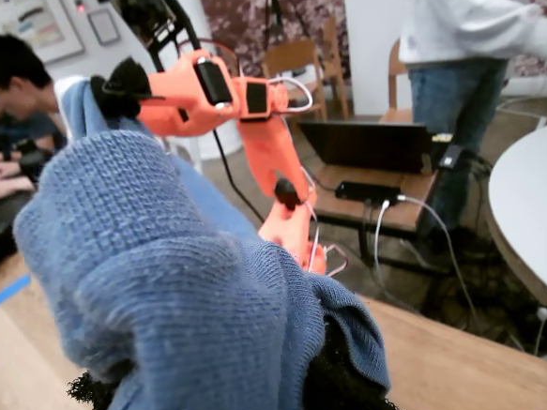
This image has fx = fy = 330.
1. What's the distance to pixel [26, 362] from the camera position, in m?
0.481 m.
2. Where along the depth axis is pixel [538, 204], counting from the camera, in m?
0.451 m.
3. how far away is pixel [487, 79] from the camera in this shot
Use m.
0.876 m.
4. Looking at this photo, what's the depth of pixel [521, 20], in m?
0.733 m.
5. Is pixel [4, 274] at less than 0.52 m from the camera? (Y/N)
N.
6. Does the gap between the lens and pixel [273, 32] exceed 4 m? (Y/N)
N.
